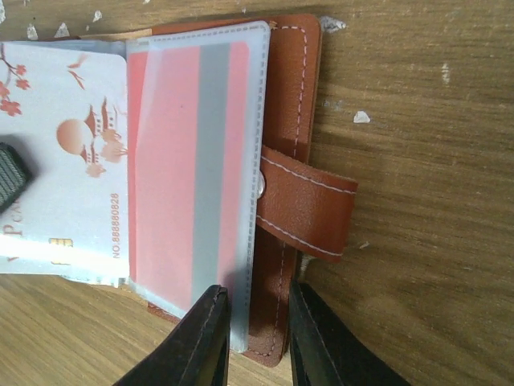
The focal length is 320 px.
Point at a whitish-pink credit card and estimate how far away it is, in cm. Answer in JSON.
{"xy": [197, 84], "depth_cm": 8.8}
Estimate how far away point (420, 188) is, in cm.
7.8
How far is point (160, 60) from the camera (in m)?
0.095
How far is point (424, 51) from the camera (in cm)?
7.4
